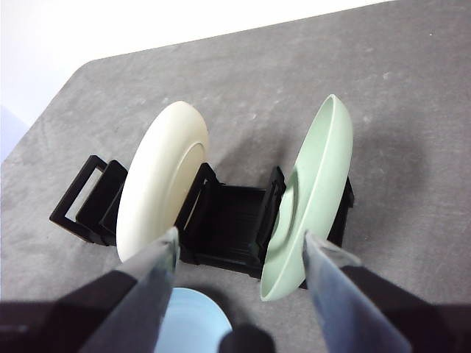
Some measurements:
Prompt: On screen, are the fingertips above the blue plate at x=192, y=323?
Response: yes

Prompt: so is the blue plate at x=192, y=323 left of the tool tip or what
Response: yes

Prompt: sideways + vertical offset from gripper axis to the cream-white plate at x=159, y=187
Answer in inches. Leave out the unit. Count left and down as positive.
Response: (3.0, 2.0)

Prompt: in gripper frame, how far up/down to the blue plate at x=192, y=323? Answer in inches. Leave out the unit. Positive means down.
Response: 8.9

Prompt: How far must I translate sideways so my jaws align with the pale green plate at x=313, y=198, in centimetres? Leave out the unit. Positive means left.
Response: -4.8

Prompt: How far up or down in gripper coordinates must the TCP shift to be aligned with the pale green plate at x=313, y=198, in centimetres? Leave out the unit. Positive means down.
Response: 2.1

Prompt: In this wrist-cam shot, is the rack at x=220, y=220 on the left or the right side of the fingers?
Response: left

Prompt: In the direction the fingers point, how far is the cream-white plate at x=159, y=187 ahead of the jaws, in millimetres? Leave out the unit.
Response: 170

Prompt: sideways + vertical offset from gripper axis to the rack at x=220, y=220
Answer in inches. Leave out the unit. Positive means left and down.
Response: (1.1, 5.8)

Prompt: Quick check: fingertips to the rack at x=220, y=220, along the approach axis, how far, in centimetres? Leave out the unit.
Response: 28.3

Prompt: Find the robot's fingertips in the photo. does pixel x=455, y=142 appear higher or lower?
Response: higher

